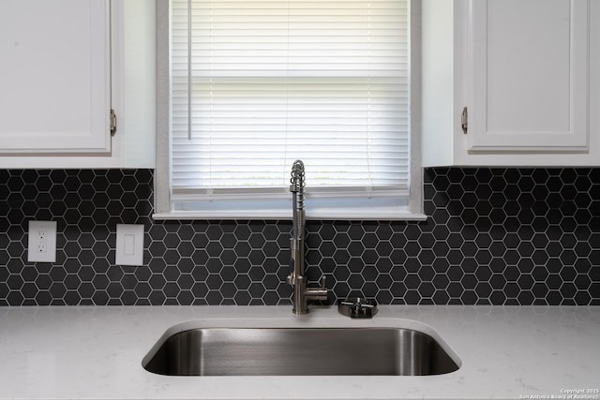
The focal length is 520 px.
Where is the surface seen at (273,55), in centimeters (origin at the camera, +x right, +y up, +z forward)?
(-9, 49, 177)

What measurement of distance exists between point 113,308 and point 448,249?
1126 millimetres

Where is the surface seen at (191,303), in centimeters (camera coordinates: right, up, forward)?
(-36, -35, 173)

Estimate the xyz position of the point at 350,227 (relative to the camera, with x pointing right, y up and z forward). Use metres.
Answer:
(0.17, -0.09, 1.73)

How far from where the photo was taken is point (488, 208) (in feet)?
5.69

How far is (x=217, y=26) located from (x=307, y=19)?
0.31 m

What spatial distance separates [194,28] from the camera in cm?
176

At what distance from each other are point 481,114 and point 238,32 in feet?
2.82

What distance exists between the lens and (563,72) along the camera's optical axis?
54.7 inches

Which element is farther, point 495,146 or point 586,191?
point 586,191

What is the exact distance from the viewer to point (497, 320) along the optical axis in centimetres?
155

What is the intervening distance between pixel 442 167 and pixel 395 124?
0.73 ft

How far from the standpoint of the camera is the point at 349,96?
1771 millimetres

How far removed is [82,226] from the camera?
1.73 m

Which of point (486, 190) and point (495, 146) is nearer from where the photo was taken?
point (495, 146)

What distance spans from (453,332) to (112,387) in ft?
2.92

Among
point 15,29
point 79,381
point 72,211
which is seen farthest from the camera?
point 72,211

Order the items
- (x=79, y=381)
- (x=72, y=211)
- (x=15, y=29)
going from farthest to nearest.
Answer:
(x=72, y=211) > (x=15, y=29) > (x=79, y=381)

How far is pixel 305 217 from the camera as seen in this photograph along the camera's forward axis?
1.66m

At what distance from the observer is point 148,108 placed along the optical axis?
65.5 inches

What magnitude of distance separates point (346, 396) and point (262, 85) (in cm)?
111

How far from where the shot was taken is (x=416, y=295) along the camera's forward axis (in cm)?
174
